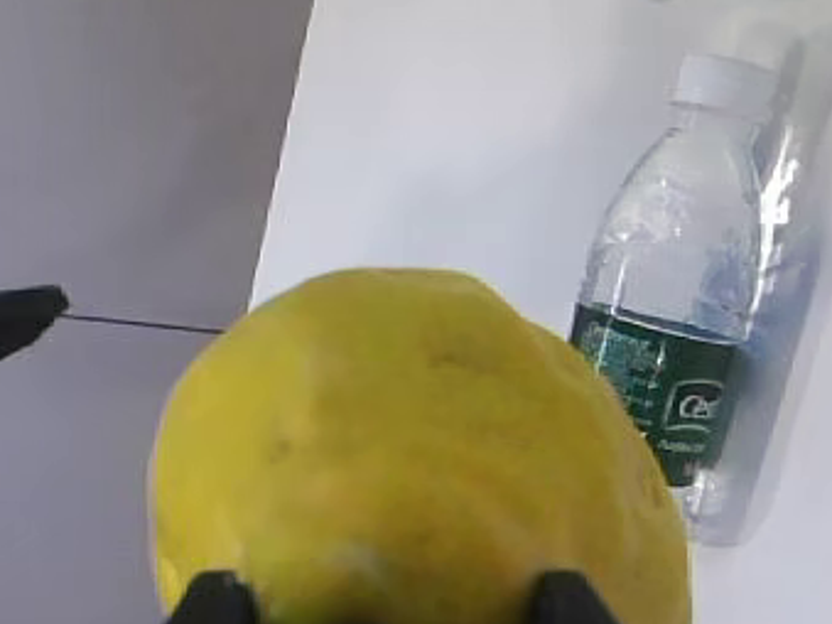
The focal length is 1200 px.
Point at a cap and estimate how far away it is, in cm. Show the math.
Pixel: (717, 82)
Edges: (680, 76), (771, 96)
Span in pixels = √((771 - 680)² + (96 - 76)²) = 93 px
Actual span ≈ 3.5 cm
Depth = focal length × actual span / span in pixels = 1200 × 3.5 / 93 = 45.2 cm
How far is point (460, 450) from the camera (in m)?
0.124
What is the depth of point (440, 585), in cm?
11.0
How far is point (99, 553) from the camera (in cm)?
137.6
